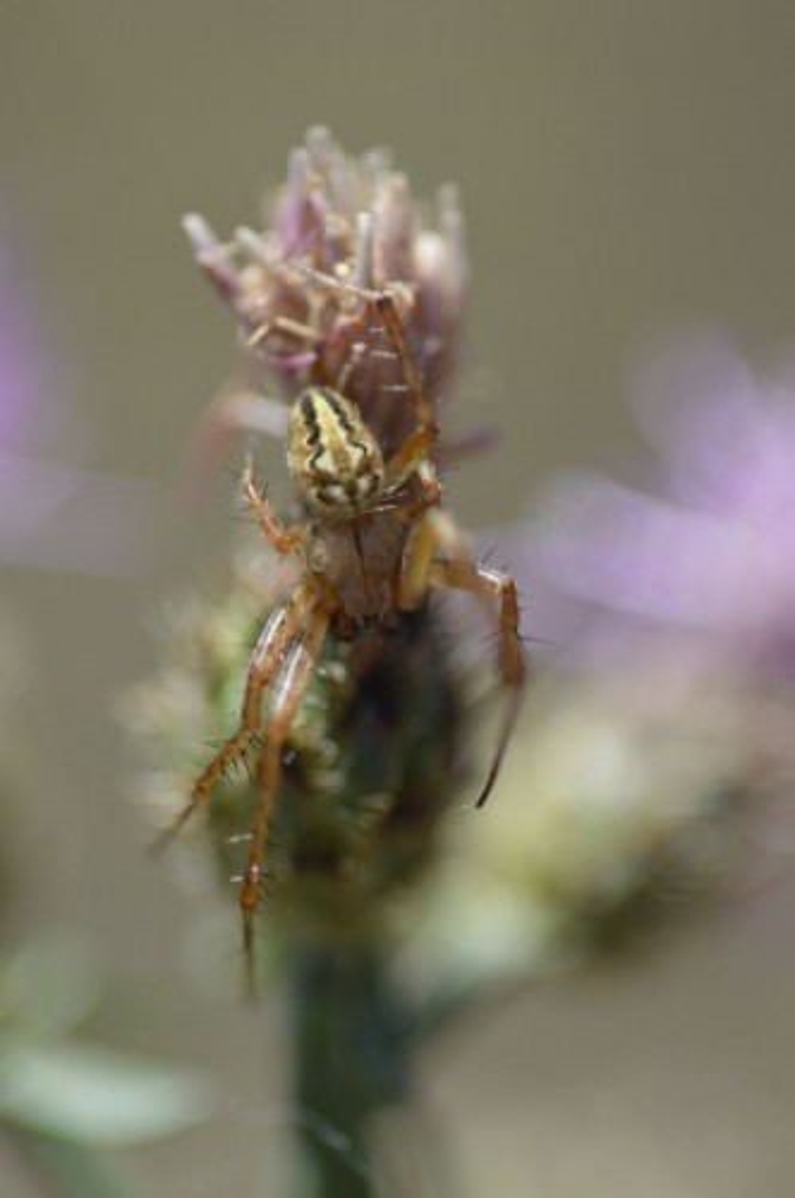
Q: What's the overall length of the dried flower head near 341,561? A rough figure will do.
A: Maybe 2 cm.
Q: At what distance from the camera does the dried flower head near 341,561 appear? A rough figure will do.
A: Its depth is about 8 cm.
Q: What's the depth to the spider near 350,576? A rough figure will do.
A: It's about 8 cm away.
